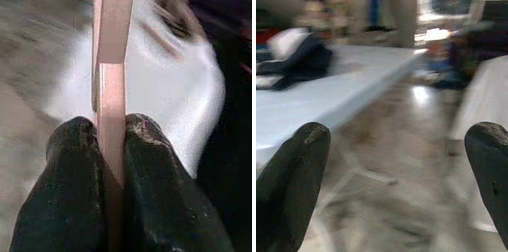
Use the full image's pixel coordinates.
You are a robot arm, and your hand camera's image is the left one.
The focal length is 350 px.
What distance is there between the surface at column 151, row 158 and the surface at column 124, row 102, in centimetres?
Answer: 1.8
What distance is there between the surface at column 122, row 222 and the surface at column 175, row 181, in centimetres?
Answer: 1.4
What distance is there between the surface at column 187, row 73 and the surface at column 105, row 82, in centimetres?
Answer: 53.8
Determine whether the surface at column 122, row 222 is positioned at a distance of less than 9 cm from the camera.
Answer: yes
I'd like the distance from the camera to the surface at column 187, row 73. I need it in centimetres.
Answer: 60.5
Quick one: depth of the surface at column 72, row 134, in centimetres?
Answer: 8.0
